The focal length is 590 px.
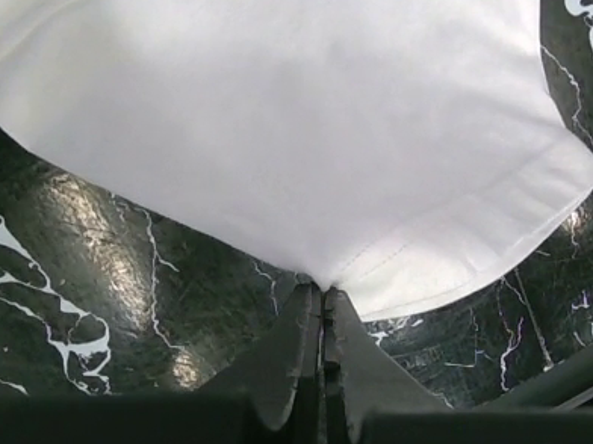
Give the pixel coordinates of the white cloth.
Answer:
(300, 83)

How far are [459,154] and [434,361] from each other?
0.12 m

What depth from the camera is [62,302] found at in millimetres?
269

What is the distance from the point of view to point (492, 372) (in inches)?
12.31

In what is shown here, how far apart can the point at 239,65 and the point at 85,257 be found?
11.1 cm

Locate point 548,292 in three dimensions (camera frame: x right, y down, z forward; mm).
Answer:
(135, 38, 307)

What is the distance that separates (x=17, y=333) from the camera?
0.27 metres

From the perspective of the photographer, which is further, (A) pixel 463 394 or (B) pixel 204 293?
(A) pixel 463 394

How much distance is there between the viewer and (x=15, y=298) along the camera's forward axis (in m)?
0.27

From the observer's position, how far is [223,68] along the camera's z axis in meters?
0.23

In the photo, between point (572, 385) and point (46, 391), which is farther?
point (572, 385)

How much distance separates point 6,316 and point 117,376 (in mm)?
56

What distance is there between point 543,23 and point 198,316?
0.21 m

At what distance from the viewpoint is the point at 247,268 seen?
27.8 cm

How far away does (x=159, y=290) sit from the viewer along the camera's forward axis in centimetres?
27.4

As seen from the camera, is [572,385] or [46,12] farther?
[572,385]

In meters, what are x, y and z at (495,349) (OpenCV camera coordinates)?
(0.107, 0.069, 0.310)

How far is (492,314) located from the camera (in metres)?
0.30
